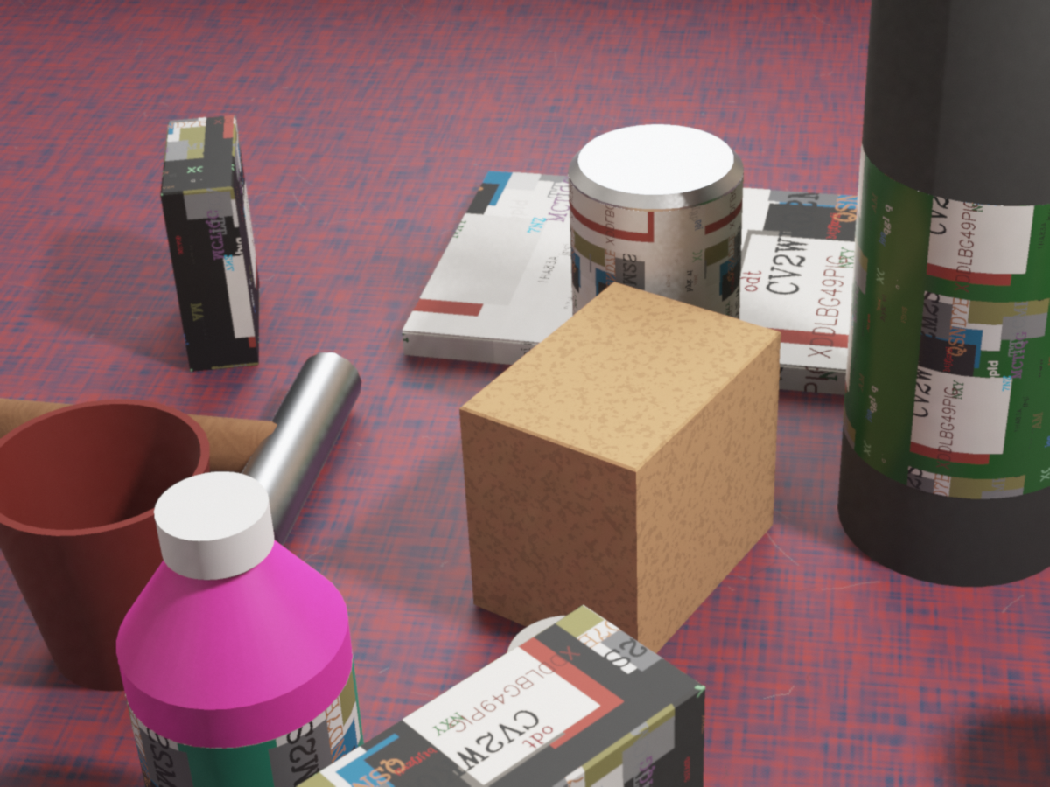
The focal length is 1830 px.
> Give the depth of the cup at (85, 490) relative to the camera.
approximately 65.4 centimetres
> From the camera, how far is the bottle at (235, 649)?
approximately 48.2 centimetres
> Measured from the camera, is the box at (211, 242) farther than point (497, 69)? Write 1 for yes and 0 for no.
0
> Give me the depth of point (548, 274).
approximately 83.7 centimetres
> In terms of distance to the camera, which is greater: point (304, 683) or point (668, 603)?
point (668, 603)
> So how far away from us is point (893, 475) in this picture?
approximately 64.9 centimetres
